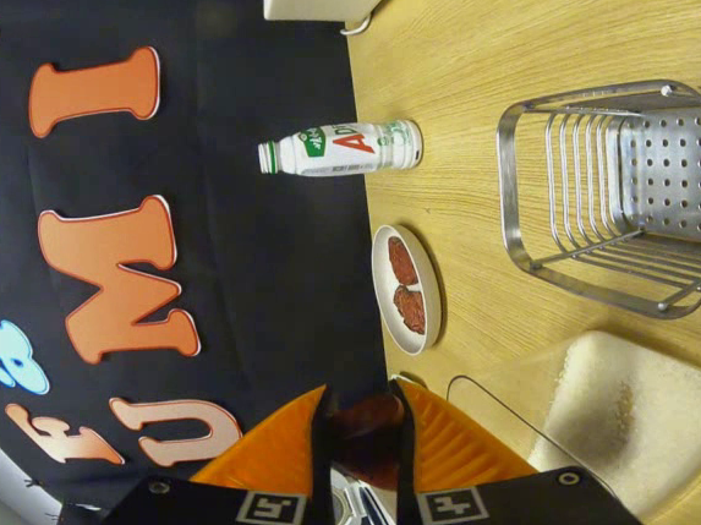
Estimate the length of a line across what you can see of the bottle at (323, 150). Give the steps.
True size ≈ 17.4 cm
Edge pixels: (258, 155), (421, 143)
Size in pixels = sqrt((421 - 258)^2 + (155 - 143)^2) = 163 px
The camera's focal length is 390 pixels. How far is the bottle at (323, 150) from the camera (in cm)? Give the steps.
Depth = focal length * true size / size in pixels = 390 * 17.4 / 163 = 41.6 cm
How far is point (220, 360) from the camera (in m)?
0.756
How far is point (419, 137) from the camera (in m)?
0.420
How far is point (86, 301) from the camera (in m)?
0.656
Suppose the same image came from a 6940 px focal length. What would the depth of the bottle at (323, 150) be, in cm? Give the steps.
Depth = focal length * true size / size in pixels = 6940 * 17.4 / 163 = 740.8 cm
